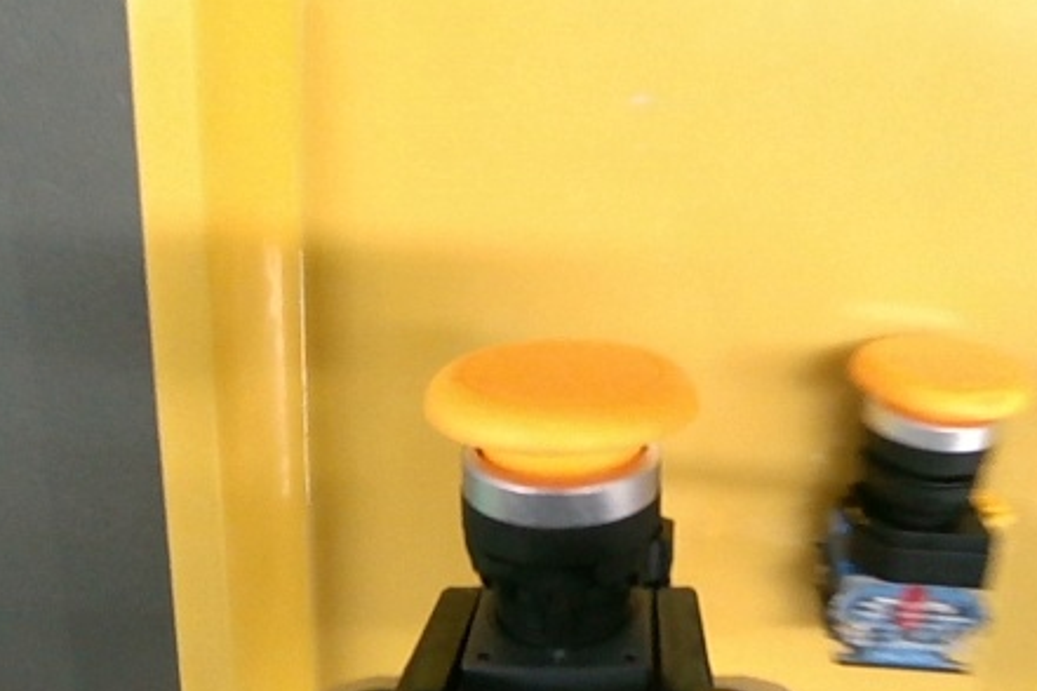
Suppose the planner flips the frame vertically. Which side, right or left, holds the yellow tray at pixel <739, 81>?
right

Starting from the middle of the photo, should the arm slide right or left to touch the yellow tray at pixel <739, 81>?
right

